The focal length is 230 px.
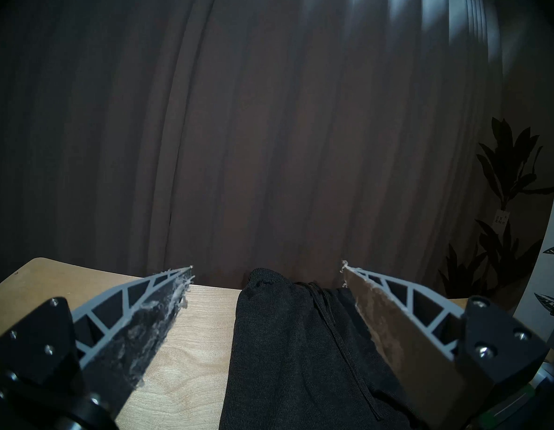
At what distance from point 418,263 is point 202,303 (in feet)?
4.372

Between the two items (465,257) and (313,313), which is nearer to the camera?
(313,313)

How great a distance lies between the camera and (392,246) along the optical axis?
4.028 ft

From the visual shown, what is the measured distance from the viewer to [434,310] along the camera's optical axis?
0.232 ft

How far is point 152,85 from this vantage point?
33.31 inches

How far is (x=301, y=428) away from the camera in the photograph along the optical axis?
0.207m

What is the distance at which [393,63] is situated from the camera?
101.5 cm

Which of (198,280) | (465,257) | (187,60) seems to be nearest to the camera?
(187,60)

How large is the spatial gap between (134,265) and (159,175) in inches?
17.91

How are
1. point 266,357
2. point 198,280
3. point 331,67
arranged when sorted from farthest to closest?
point 198,280 > point 331,67 > point 266,357

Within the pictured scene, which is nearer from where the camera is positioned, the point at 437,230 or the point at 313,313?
the point at 313,313

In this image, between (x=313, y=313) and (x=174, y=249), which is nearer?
(x=313, y=313)

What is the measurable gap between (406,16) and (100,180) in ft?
5.633

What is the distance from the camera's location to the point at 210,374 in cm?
25.4

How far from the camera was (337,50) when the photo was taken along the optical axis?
981 mm

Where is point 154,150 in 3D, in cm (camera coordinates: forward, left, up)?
(91.2, 52.0, 27.2)

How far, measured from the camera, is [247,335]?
0.310m

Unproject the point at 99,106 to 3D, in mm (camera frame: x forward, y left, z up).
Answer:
(821, 746, 451)

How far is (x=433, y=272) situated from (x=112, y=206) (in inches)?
71.02

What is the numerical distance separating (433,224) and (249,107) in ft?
3.911

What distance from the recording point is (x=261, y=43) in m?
0.917

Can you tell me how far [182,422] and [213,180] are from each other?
3.047 feet

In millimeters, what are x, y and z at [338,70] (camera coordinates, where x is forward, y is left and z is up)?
(1003, -293, 683)
